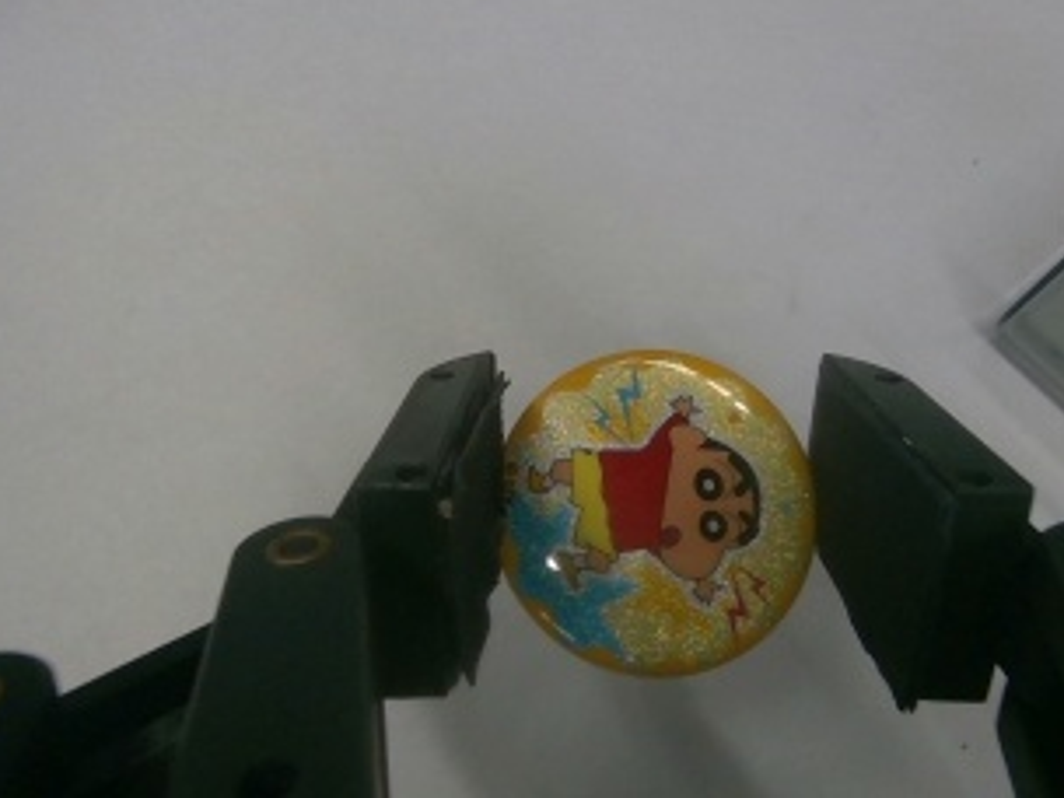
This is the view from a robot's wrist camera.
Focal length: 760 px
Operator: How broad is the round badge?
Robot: 0.035m
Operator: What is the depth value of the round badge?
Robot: 0.088m
